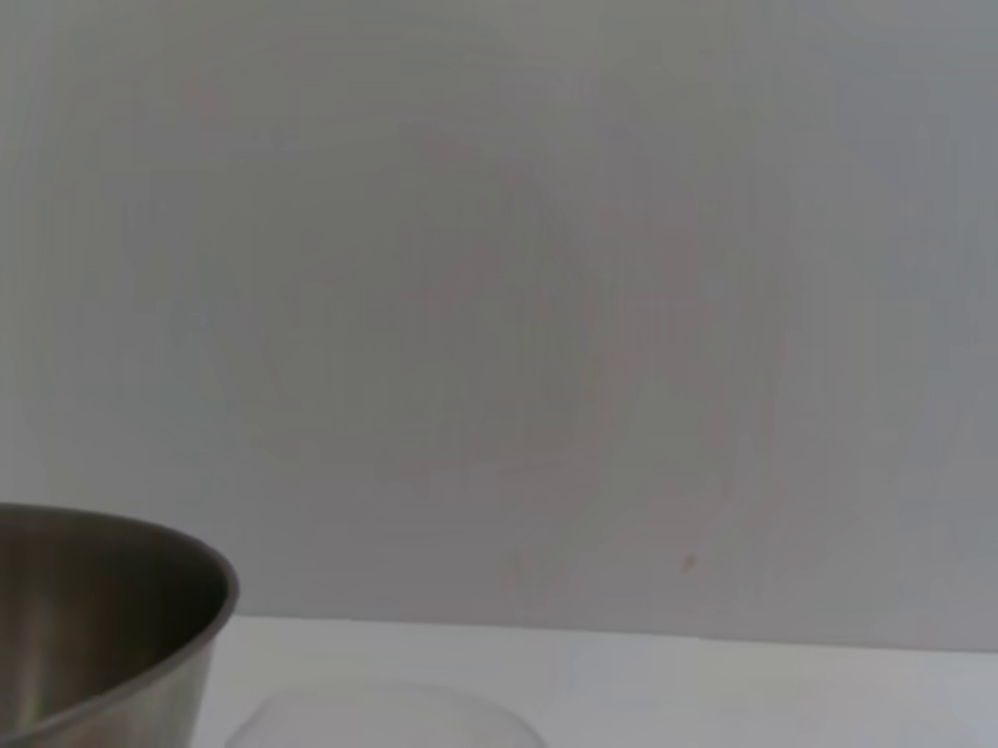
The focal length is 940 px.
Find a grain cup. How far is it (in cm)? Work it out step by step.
Location: (389, 719)
Edges: (250, 716), (516, 716)
Size in the image = 516 - 250 = 266 px
Physical size: about 10.8 cm
Distance from the camera = focal length * physical size / size in the image = 940 * 10.8 / 266 = 38.2 cm
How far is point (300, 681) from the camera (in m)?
0.418
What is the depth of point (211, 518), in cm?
48.1
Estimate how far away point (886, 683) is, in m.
0.445
